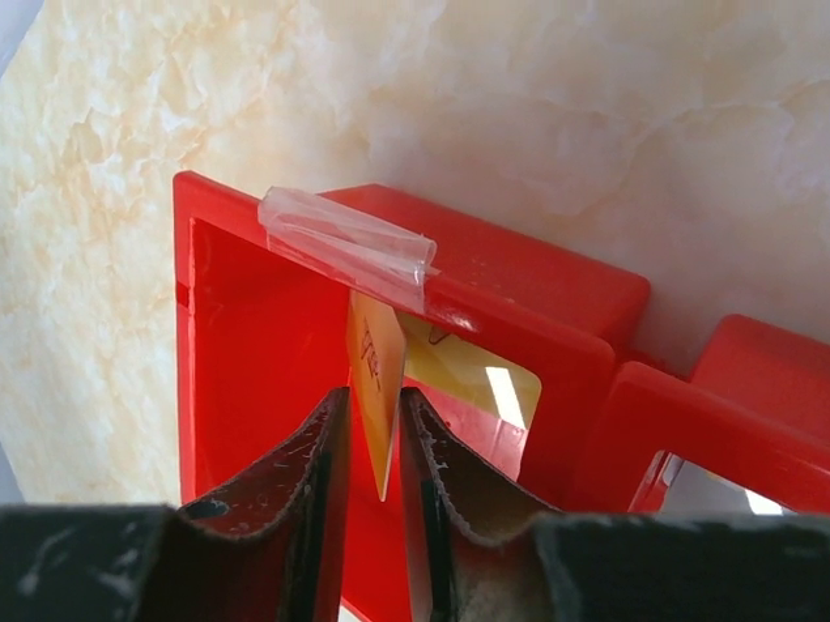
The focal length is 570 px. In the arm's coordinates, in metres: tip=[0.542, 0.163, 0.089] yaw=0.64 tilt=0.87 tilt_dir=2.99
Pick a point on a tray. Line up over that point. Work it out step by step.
Tray: pixel (255, 340)
Going straight down, the gripper lands at: (472, 347)
Error right in the picture: about -0.056 m
Error up in the picture: about 0.002 m
Picture right, in the arm's axes = (cos(yaw), sin(yaw)) = (cos(0.64), sin(0.64)) = (0.802, 0.597)
Picture up, in the arm's axes = (-sin(yaw), cos(yaw)) = (-0.597, 0.802)
Move = error right * picture right + error up * picture up = -0.056 * (0.802, 0.597) + 0.002 * (-0.597, 0.802) = (-0.046, -0.032) m
Target = tip + move = (0.542, 0.163) + (-0.046, -0.032) = (0.496, 0.131) m
Length of the move = sqrt((-0.046)^2 + (-0.032)^2) = 0.056 m
Lined up already (within 0.02 m)? 0.056 >= 0.02, so no
